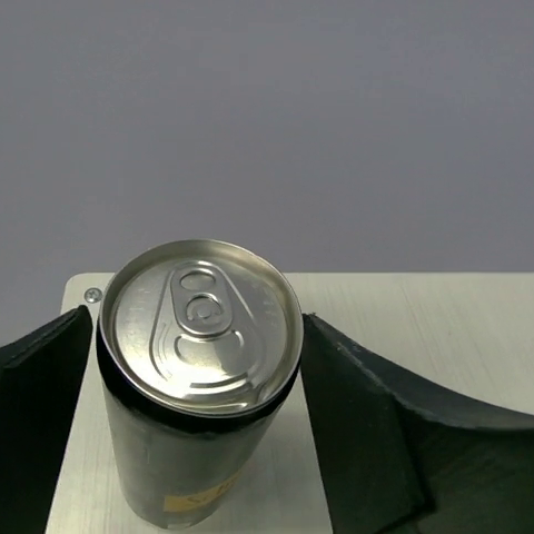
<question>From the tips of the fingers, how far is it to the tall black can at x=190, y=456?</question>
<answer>Roughly 1.9 in</answer>
